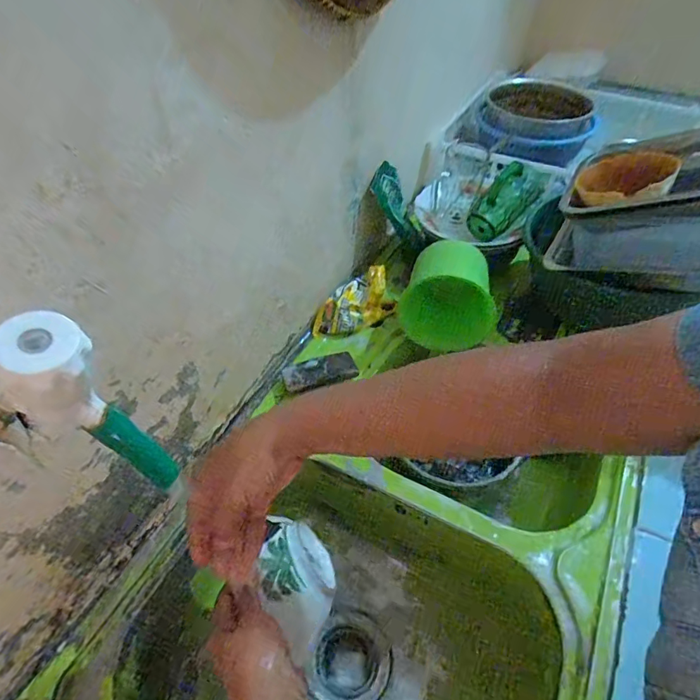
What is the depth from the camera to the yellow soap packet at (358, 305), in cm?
73.8
